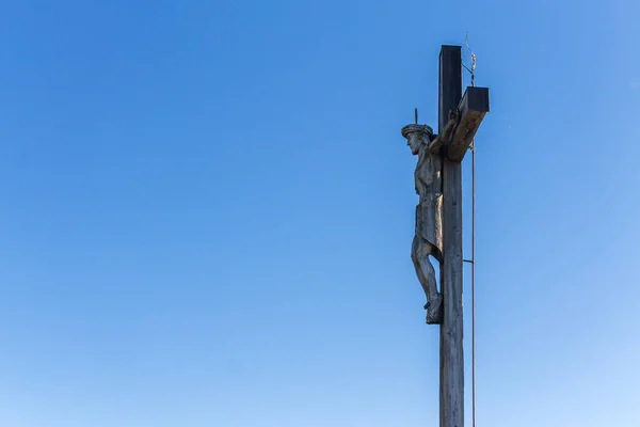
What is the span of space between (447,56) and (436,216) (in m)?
1.54

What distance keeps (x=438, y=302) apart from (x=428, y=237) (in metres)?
0.58

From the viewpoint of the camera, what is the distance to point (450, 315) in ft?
27.2

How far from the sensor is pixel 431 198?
864 centimetres

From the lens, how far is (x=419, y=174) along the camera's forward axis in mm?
8773

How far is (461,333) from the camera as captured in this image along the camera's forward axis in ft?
27.1

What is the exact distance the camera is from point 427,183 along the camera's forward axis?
873 centimetres

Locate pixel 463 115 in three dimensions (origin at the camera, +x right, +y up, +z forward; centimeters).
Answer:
(121, 82, 822)

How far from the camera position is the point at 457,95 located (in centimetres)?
892

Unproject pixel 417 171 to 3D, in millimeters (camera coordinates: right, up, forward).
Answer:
(879, 379, 8797)

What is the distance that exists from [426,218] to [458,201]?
0.35 meters

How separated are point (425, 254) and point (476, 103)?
1397 mm

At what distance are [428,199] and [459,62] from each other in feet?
4.47

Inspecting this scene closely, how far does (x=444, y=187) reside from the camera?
873cm

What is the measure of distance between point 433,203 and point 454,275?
68 cm

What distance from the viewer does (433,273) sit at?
848 cm

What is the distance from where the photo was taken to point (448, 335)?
8.24 metres

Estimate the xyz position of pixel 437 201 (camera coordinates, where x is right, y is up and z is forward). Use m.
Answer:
(1.04, 0.11, 8.64)
